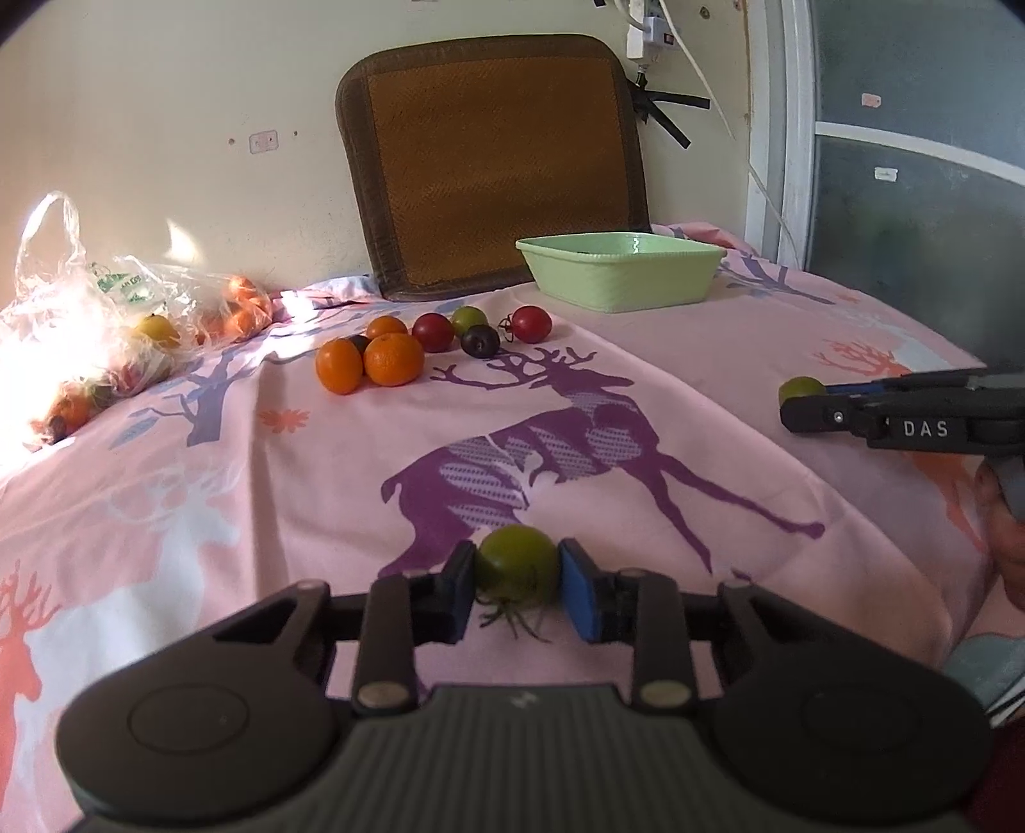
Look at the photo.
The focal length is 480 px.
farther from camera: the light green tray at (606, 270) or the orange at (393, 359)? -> The more distant is the light green tray.
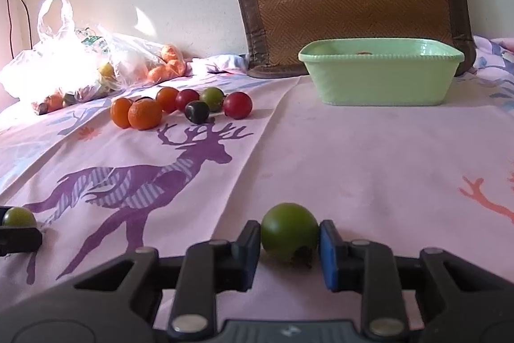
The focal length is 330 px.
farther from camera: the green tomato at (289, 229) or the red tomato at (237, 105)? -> The more distant is the red tomato.
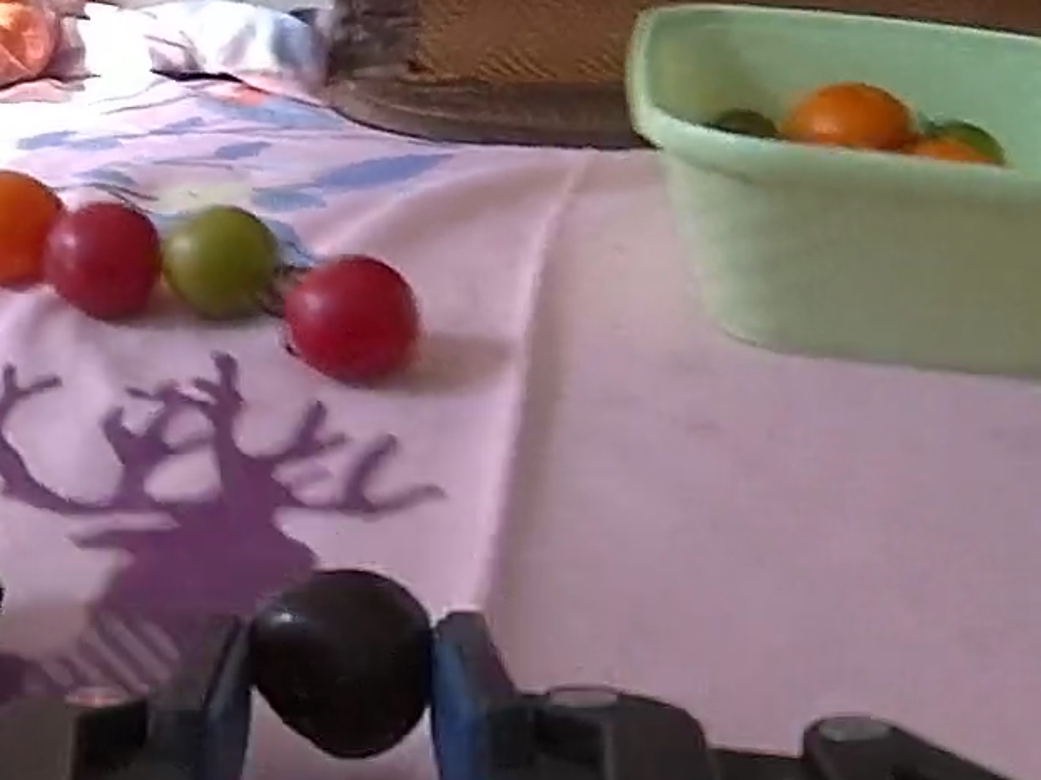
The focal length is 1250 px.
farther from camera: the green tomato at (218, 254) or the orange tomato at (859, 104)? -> The more distant is the orange tomato.
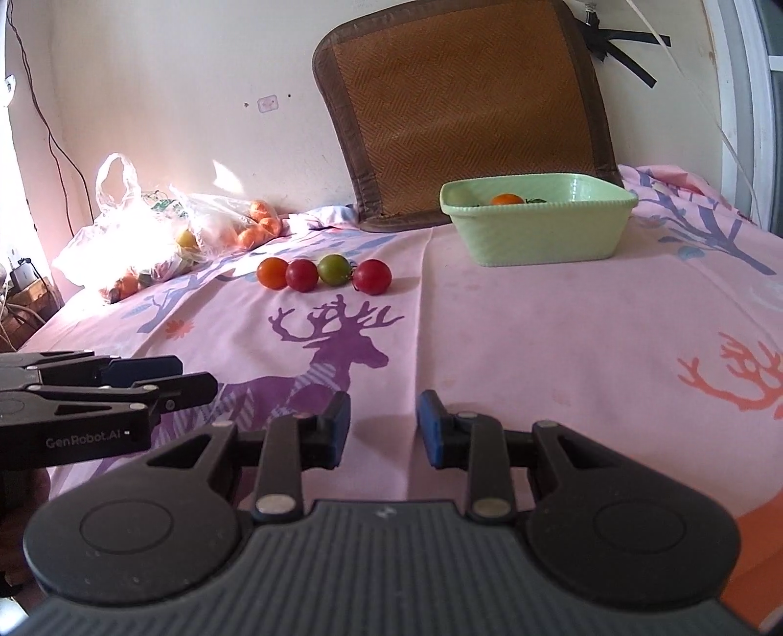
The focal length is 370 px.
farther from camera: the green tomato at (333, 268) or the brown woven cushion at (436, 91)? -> The more distant is the brown woven cushion.
